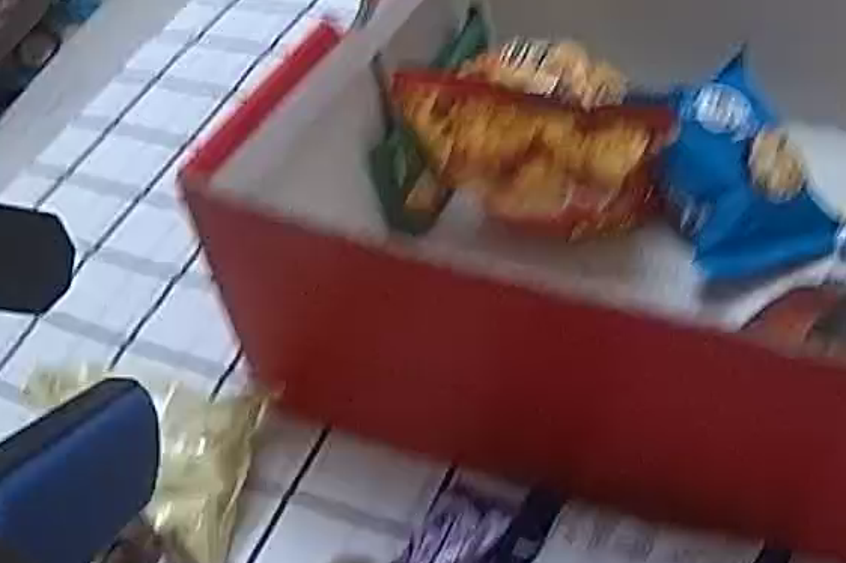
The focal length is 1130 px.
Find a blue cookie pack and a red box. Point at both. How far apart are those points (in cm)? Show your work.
Blue cookie pack: pixel (744, 208), depth ~ 38.8 cm
Red box: pixel (586, 371), depth ~ 28.0 cm
Gap in the image plane ~ 7.0 cm
Depth gap = 38.8 - 28.0 = 10.8 cm
Straight-line distance = sqrt(gap in the image plane**2 + depth gap**2) = sqrt(7.0**2 + 10.8**2) = 12.9 cm
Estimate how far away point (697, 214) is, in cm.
40.4
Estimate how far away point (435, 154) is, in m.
0.40
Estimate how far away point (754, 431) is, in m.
0.27
